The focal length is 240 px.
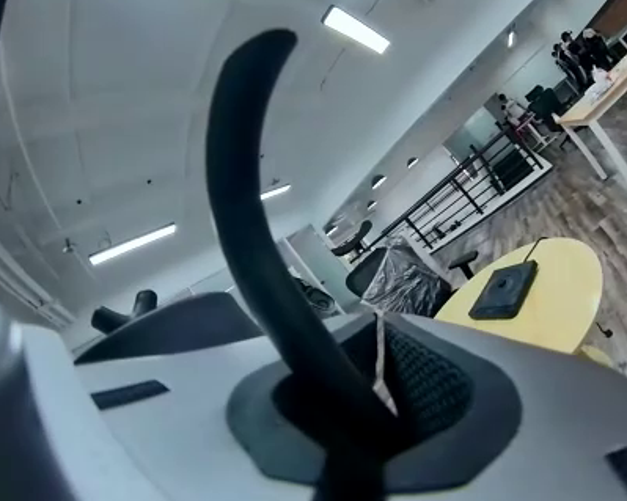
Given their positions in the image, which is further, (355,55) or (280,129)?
(280,129)

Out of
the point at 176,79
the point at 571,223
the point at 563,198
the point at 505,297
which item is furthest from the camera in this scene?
the point at 176,79

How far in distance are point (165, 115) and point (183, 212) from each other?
2.203 meters

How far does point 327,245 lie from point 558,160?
5.021 m

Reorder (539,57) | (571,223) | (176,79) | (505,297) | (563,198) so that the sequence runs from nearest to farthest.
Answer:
(505,297) → (571,223) → (563,198) → (176,79) → (539,57)

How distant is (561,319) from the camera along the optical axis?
31.4 centimetres

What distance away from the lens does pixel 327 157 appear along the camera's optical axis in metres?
5.019

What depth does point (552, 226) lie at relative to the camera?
1527 millimetres

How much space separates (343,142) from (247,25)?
296.0cm

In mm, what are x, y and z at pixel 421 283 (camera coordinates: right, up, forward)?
(669, -230, 1403)

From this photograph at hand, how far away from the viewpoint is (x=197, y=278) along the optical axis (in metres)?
4.395

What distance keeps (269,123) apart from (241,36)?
171.8 centimetres

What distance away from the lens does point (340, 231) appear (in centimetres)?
649.3

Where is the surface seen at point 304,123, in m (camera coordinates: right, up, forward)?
(-0.270, 2.407, 4.172)

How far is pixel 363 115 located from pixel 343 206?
2.282 meters

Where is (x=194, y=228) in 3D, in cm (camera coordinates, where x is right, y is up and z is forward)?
(-243.8, 37.4, 481.1)

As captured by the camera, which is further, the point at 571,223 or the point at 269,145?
the point at 269,145

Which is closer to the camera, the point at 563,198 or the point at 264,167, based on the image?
the point at 563,198

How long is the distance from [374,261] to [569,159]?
3.451m

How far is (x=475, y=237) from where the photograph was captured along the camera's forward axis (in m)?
3.143

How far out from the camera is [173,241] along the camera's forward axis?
452.6cm

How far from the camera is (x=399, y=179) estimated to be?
554.8cm

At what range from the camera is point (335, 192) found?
5.410 meters
